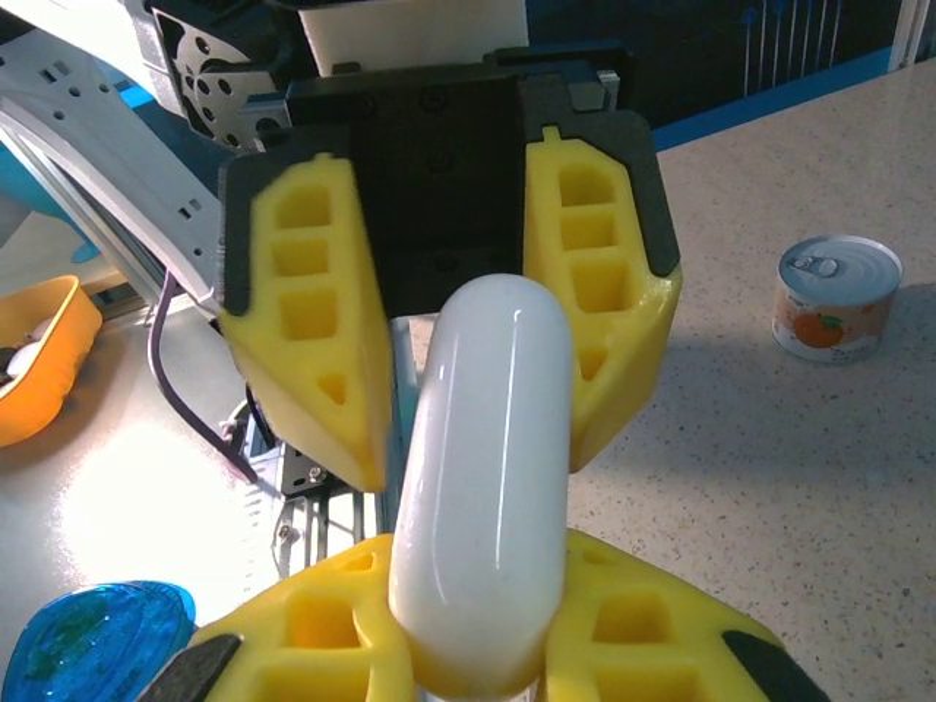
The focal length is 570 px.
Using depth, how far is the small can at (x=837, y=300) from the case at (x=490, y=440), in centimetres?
Around 39.5 centimeters, point to point.
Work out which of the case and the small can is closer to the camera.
The case sits closer.
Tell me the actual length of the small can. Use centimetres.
Approximately 9.6 centimeters.
